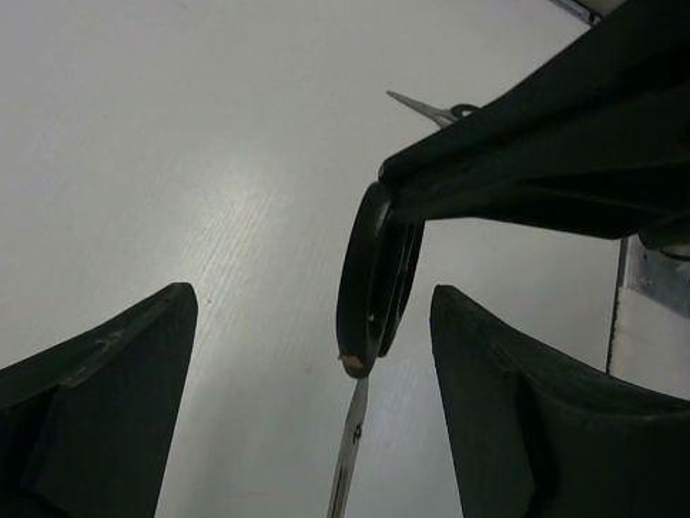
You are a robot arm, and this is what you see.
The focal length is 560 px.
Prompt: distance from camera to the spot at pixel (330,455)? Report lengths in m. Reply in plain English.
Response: The estimated depth of the spot at pixel (330,455) from the camera is 0.402m.

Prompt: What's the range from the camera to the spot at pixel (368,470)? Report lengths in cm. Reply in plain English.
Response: The spot at pixel (368,470) sits 40.8cm from the camera.

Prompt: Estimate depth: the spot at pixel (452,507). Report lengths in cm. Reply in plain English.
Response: The camera sees the spot at pixel (452,507) at a depth of 42.3cm.

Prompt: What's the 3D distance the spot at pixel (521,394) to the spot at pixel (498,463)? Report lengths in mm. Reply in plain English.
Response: The actual distance between the spot at pixel (521,394) and the spot at pixel (498,463) is close to 19mm.

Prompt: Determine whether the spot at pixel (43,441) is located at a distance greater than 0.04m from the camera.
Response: Yes.

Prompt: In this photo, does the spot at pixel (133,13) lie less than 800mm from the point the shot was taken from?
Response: Yes.

